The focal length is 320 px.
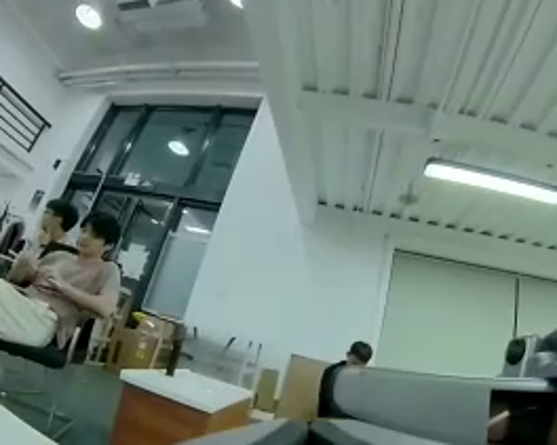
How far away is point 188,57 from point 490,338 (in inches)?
248.26

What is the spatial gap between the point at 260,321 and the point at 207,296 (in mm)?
744

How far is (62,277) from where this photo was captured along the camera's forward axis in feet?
4.54

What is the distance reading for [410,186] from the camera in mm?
2649

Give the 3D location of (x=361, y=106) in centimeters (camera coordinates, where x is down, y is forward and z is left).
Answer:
(-86.8, 225.5, -60.2)

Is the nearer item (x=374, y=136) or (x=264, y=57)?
(x=264, y=57)

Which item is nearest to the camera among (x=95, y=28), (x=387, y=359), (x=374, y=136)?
(x=374, y=136)

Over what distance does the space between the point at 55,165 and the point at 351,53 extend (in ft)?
18.89

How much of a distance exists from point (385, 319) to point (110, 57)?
6.81 metres

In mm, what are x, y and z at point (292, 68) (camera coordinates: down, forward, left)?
(-1032, 2043, -80)

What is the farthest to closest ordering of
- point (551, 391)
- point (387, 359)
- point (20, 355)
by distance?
point (387, 359), point (20, 355), point (551, 391)

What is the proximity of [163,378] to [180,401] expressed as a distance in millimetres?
241

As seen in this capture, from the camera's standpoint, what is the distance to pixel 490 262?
3.45m

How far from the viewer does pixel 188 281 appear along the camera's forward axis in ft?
14.07

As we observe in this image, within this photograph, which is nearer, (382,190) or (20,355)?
(20,355)

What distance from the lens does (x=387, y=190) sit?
10.880 feet

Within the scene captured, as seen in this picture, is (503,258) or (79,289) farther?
(503,258)

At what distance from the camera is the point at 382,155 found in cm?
280.4

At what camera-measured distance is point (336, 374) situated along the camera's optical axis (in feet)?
0.47

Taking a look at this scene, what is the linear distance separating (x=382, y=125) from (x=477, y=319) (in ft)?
8.95

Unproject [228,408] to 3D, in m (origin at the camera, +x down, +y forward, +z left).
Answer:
(0.738, 1.142, 0.210)

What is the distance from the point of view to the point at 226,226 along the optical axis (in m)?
4.20

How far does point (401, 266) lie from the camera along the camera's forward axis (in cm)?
371.6
